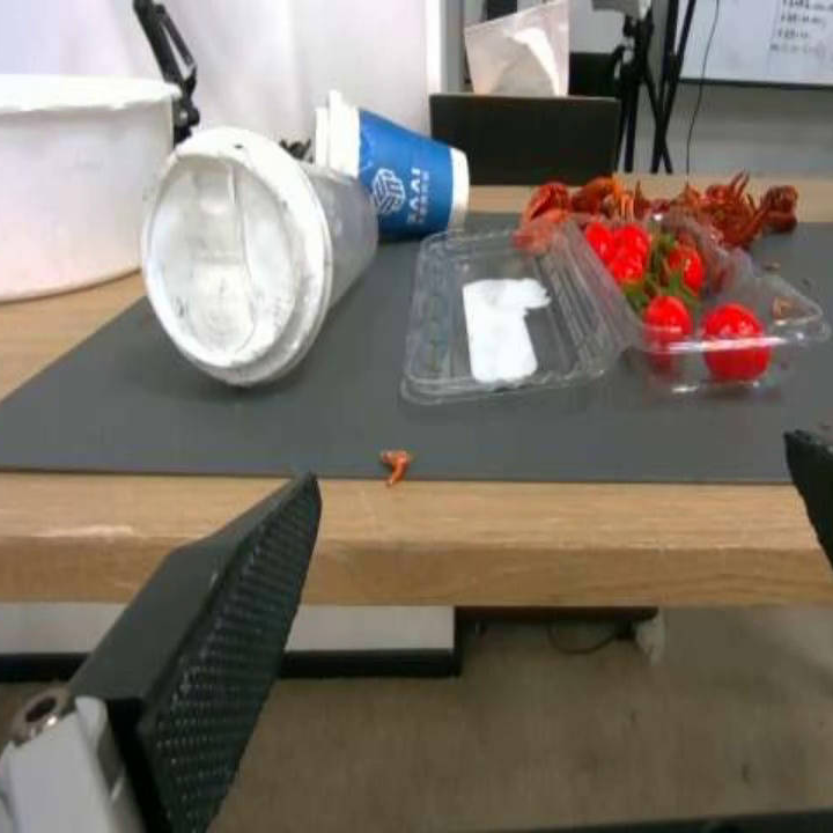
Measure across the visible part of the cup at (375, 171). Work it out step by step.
Actual size ≈ 12.5 cm
Endpoints: (315, 142), (464, 214)
Size in pixels = sqrt((464 - 315)^2 + (214 - 142)^2) = 165 px
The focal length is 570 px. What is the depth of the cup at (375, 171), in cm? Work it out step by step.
Depth = focal length * actual size / size in pixels = 570 * 12.5 / 165 = 43.2 cm
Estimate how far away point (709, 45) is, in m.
2.27
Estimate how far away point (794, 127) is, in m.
2.55
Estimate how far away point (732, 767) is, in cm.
100.4
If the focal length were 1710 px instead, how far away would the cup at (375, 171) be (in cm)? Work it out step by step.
Depth = focal length * actual size / size in pixels = 1710 * 12.5 / 165 = 129.5 cm
